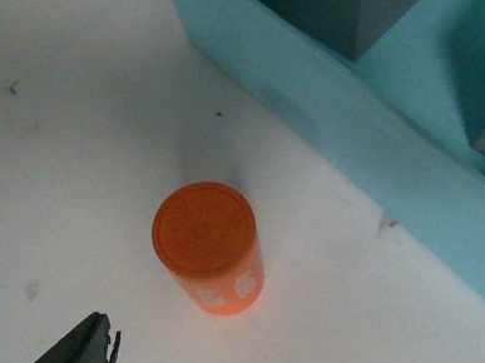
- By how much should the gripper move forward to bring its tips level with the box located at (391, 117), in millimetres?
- 119 mm
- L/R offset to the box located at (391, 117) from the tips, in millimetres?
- Right by 49 mm
